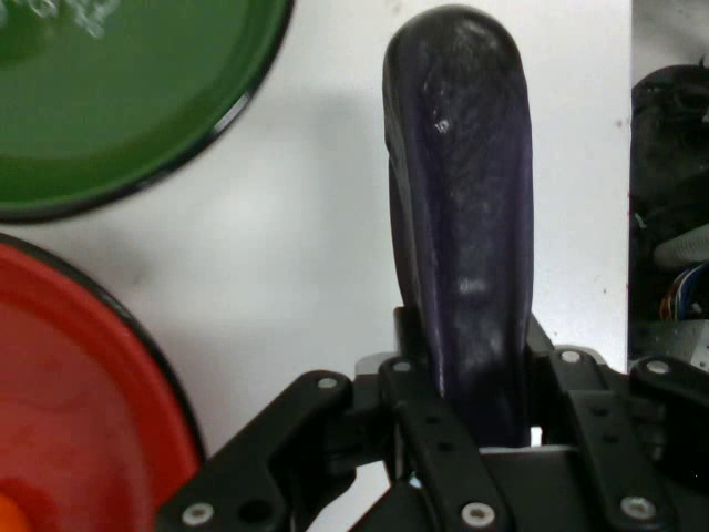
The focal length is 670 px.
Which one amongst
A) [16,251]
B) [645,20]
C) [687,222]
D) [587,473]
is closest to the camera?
[587,473]

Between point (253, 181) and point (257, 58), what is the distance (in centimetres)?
5.4

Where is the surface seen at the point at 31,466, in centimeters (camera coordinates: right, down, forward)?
(-12.7, 7.9, 26.6)

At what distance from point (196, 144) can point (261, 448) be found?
0.175 metres

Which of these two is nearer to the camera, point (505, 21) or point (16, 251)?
point (16, 251)

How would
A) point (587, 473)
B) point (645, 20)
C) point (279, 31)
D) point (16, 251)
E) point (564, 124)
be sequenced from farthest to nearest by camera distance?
point (645, 20)
point (564, 124)
point (279, 31)
point (16, 251)
point (587, 473)

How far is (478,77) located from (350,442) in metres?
0.090

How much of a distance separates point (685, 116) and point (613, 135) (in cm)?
48.9

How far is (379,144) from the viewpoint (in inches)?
11.92

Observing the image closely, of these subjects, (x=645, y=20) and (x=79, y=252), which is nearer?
(x=79, y=252)

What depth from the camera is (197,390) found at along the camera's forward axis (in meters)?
0.288

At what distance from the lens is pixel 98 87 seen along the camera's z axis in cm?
29.4

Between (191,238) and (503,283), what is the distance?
171mm

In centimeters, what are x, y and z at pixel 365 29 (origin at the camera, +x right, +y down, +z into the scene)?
(0.5, -10.9, 31.0)

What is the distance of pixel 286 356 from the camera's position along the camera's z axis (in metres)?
0.290

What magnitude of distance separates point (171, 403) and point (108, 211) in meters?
0.102

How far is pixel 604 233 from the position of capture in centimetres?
30.1

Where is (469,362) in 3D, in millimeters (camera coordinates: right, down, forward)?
(28, 24, 164)

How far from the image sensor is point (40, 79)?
29.6 cm

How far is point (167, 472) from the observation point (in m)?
0.251

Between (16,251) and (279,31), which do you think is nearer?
(16,251)

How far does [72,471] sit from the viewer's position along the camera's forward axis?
0.267 metres

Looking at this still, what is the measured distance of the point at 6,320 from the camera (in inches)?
10.67
